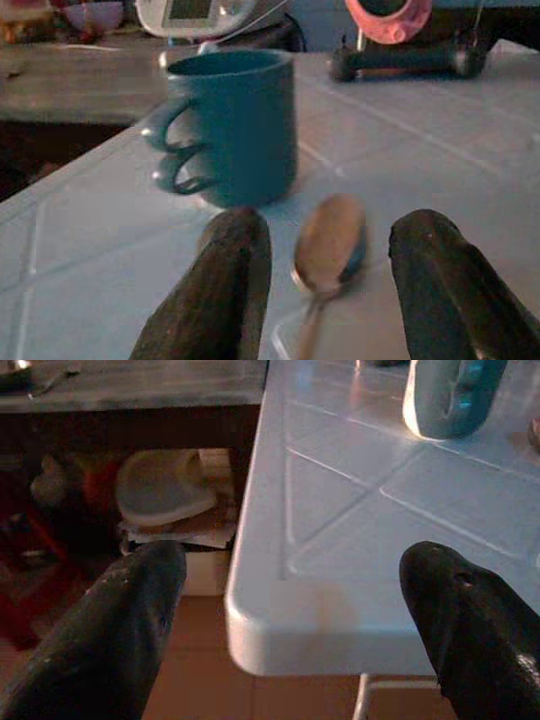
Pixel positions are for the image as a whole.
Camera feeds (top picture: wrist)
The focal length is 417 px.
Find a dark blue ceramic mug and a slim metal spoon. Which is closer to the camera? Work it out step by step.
Dark blue ceramic mug: at (233, 128), depth ≈ 23.0 cm
Slim metal spoon: at (320, 273), depth ≈ 20.1 cm
Comparison: 20.1 < 23.0
Closer: slim metal spoon
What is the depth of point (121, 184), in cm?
34.5
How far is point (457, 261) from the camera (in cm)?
7.5
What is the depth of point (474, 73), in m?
0.511
